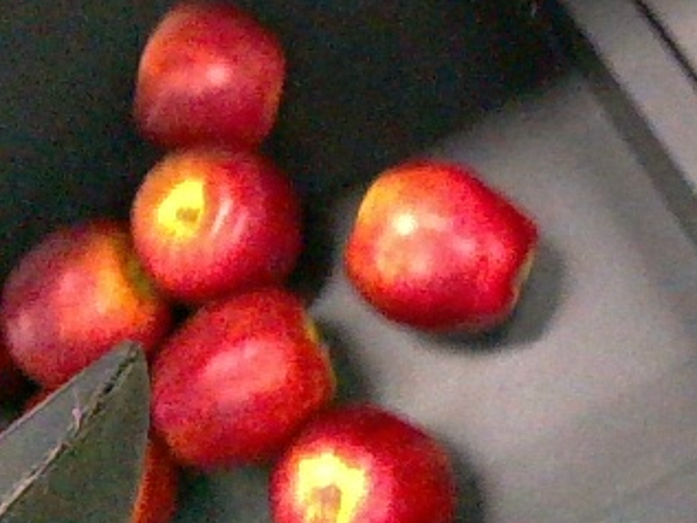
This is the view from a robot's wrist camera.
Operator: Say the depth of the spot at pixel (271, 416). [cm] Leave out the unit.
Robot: 37.8
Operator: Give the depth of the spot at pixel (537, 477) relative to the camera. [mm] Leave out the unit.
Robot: 385
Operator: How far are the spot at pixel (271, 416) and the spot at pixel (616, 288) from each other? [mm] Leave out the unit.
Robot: 165
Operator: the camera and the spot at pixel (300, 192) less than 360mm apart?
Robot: No
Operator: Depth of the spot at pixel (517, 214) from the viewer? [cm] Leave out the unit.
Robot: 38.4
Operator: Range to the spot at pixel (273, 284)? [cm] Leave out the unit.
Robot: 42.6
